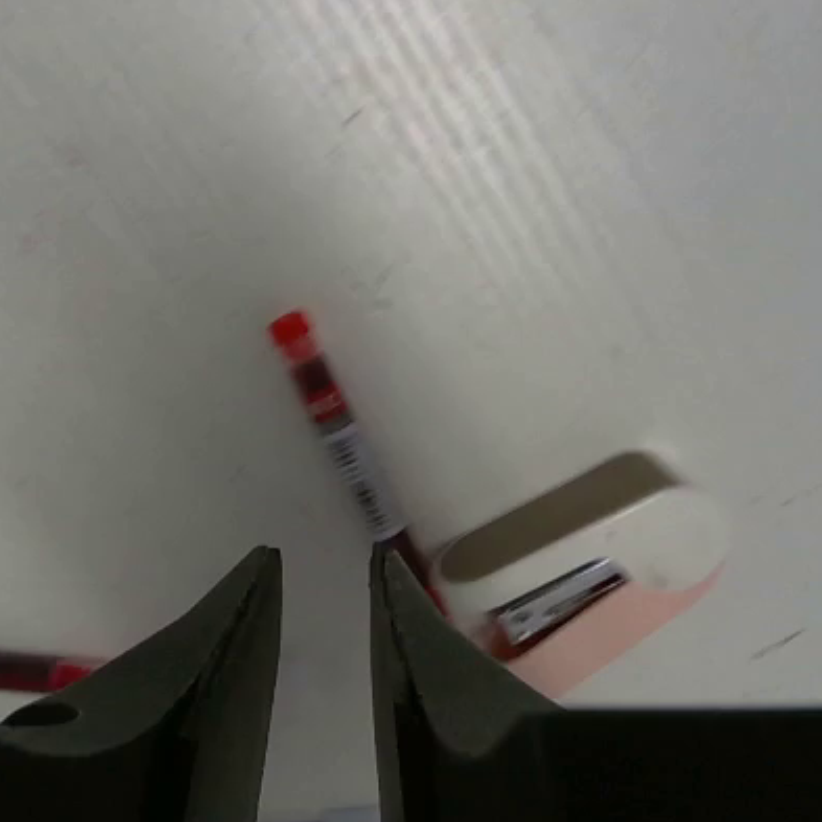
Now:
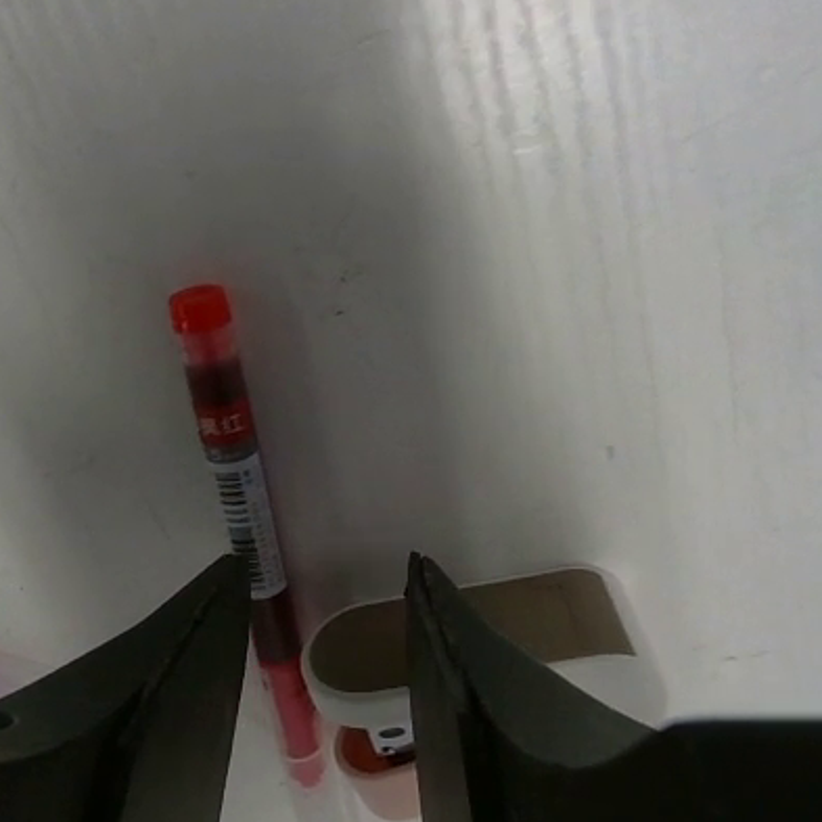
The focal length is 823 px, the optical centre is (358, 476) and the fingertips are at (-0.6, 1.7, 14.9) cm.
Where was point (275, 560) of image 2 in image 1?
[391, 503]
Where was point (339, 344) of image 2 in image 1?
[391, 324]
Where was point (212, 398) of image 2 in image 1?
[310, 387]
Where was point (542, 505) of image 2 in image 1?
[581, 408]
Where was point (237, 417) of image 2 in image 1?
[331, 396]
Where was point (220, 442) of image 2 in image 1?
[325, 418]
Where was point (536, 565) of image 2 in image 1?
[592, 459]
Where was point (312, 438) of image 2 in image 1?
[391, 401]
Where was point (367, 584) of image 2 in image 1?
[468, 510]
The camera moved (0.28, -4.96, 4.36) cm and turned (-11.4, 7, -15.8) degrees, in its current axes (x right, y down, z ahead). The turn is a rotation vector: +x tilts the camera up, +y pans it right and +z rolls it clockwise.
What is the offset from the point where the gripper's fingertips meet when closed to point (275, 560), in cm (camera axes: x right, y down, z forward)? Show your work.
Same point in image 1: (391, 503)
Lens distortion: small
Corrected for the turn = (391, 503) rotated by (11.4, -7, 15.8) degrees = (305, 334)
Parallax in y = 334 - 560 = -226 px
Pixels from centre = 334 - 476 = -142 px
Depth = (focal length · move down - pixels from centre · move ahead) / parallax = (823 · (-4.96) - (-142) · 4.36) / (-226) = (-4082.08 - (-619.12)) / (-226) = -3462.96 / (-226) = 15.3 cm
Right of the camera = (x - centre x) · depth / focal length = (275 - 358) · 15.3 / 823 = -1.5 cm
Down from the camera = (y - centre y) · depth / focal length = (560 - 476) · 15.3 / 823 = 1.6 cm
Offset = (right, down, depth) - fingertips = (-1.5, 1.6, 15.3) - (-0.6, 1.7, 14.9) = (-0.9, -0.1, 0.4) cm
If I closed now, would that point be between the fingertips? yes
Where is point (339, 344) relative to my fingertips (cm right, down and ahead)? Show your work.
Same point in image 1: (391, 324)
Lens distortion: small
Corrected for the turn = (391, 324) rotated by (11.4, -7, 15.8) degrees = (356, 150)
Parallax in y = 150 - 344 = -194 px
Pixels from centre = 150 - 476 = -326 px
Depth = (focal length · move down - pixels from centre · move ahead) / parallax = (823 · (-4.96) - (-326) · 4.36) / (-194) = (-4082.08 - (-1421.36)) / (-194) = -2660.72 / (-194) = 13.7 cm
Right of the camera = (x - centre x) · depth / focal length = (339 - 358) · 13.7 / 823 = -0.3 cm
Down from the camera = (y - centre y) · depth / focal length = (344 - 476) · 13.7 / 823 = -2.2 cm
Offset = (right, down, depth) - fingertips = (-0.3, -2.2, 13.7) - (-0.6, 1.7, 14.9) = (0.3, -3.9, -1.2) cm
If I closed now, would that point be between the fingertips? no
